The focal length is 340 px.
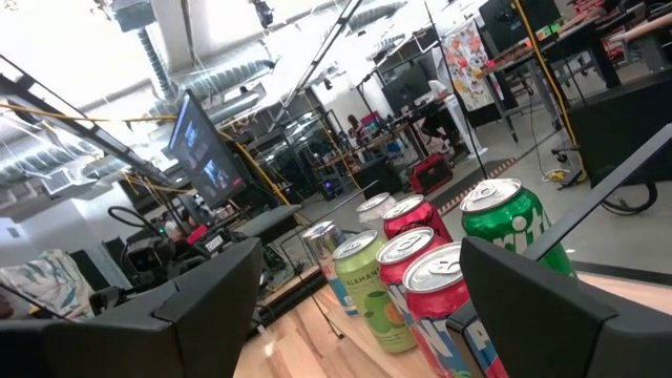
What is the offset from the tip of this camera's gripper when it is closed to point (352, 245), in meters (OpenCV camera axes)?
(0.009, 0.039, 0.257)

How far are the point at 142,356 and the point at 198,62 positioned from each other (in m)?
4.59

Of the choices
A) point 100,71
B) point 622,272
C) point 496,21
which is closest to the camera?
point 622,272

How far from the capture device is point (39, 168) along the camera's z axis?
3804 mm

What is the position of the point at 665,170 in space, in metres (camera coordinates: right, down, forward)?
(1.738, -0.109, 1.762)

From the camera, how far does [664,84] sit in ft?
5.09

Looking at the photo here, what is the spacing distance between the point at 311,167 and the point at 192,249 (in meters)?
4.46

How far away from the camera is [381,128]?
4891mm

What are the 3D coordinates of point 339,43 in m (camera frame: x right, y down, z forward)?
(0.089, -2.202, 5.049)

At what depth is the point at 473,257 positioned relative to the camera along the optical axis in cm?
9.8

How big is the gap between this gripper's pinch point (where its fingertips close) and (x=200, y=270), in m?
0.05

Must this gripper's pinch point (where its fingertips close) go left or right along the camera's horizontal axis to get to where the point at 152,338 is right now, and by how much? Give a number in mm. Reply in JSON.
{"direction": "left", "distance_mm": 39}

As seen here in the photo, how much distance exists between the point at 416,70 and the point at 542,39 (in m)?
2.36

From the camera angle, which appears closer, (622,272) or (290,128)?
(622,272)

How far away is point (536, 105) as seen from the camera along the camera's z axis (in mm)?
3830

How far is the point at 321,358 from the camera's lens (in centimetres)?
51.6

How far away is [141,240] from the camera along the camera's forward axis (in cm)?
60.1

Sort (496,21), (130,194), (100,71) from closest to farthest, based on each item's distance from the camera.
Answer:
(496,21) < (100,71) < (130,194)

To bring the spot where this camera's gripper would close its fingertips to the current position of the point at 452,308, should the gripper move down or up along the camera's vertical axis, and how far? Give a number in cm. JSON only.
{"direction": "down", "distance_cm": 5.3}

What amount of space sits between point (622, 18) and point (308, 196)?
3.89 m

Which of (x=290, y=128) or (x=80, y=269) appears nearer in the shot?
(x=80, y=269)

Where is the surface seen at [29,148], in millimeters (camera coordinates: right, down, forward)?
(-3376, -476, 3733)

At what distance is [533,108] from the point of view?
12.785ft

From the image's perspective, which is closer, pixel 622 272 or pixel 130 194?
pixel 622 272

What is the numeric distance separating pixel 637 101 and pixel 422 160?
2520mm

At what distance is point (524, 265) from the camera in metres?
0.08

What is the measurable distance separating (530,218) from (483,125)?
17.300 feet
